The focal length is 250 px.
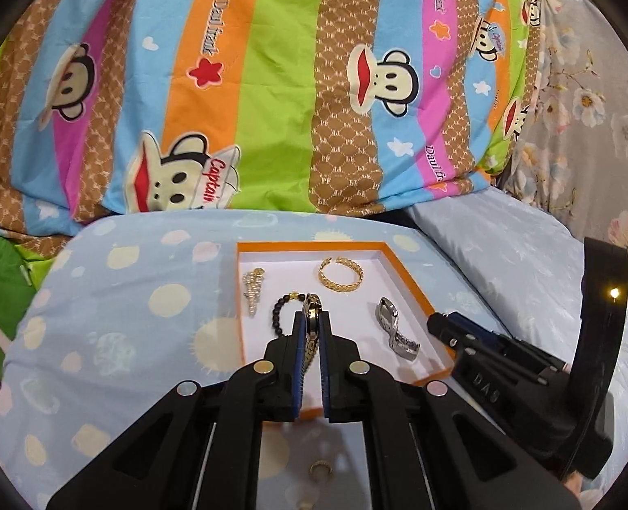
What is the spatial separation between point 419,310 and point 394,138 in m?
0.399

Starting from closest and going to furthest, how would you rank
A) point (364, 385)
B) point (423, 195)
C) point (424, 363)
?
1. point (364, 385)
2. point (424, 363)
3. point (423, 195)

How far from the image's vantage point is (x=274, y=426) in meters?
0.163

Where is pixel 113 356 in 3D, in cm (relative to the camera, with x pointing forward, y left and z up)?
(16.9, 19.1, -9.8)

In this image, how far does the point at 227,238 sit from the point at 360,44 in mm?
524

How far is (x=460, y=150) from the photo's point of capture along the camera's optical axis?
1.916 feet

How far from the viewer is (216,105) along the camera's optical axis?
0.366 m

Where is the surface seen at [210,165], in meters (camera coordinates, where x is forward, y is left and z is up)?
(0.393, 0.180, 0.156)

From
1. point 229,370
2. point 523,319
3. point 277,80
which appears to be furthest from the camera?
point 277,80

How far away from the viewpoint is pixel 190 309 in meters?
0.238

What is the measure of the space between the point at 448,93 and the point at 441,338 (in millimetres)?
695

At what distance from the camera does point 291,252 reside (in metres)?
0.321

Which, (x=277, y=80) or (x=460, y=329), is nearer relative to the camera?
(x=460, y=329)

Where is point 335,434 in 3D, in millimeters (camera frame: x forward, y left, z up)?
(164, -17, -145)

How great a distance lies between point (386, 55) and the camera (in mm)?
447

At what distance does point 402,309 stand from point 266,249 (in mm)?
185

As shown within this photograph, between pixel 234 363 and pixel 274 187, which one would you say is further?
pixel 274 187

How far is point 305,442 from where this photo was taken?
0.512 ft

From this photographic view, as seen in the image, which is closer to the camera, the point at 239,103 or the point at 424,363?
the point at 424,363

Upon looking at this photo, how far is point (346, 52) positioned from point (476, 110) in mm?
464

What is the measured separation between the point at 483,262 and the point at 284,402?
0.413 metres

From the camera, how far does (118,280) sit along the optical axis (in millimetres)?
236

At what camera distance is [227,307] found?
25.1cm
